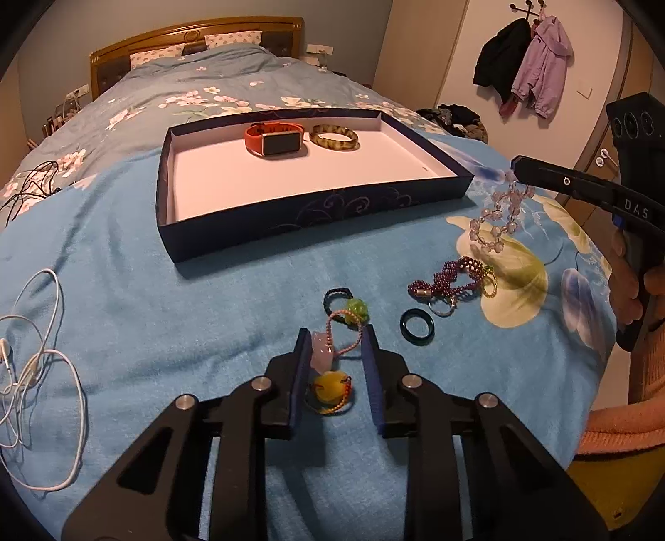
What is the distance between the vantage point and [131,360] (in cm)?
9.9

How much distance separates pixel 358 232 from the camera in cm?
19.1

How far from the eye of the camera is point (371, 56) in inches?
74.99

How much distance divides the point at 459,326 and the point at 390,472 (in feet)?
0.33

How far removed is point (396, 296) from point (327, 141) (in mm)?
202

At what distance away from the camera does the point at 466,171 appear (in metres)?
0.25

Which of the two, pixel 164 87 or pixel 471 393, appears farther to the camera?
pixel 164 87

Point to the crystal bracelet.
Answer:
(497, 220)

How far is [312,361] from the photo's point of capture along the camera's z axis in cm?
12.3

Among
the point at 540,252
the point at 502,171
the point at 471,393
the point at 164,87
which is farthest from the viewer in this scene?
the point at 164,87

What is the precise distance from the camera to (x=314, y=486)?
8.3 centimetres

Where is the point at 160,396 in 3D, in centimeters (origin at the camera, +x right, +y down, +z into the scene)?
(-8.6, 6.3, 9.3)

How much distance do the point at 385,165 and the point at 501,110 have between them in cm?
163.1

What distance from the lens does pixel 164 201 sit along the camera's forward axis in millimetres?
146

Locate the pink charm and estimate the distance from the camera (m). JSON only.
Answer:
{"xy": [322, 353], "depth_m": 0.126}

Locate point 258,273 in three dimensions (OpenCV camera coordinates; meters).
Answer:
(-0.047, 0.003, 0.152)

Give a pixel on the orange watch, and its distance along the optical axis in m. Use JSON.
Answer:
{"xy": [274, 139], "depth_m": 0.229}

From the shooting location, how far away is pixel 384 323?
14.5 cm

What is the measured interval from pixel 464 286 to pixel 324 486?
0.524 feet

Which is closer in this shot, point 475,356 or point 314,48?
point 475,356
